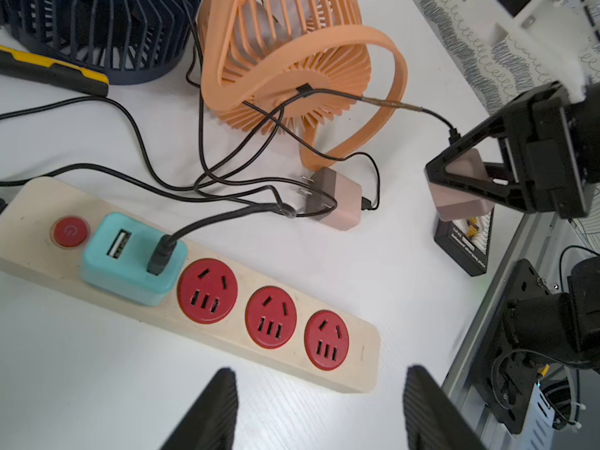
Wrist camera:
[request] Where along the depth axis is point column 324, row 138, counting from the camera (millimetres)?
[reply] 355mm.
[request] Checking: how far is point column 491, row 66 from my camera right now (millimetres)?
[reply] About 559mm from the camera.
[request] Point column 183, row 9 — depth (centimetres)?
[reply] About 23.8cm from the camera.
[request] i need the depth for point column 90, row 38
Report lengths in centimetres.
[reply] Looks like 22.3cm.
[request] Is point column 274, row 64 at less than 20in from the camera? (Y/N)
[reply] Y
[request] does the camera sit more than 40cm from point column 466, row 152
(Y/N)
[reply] N
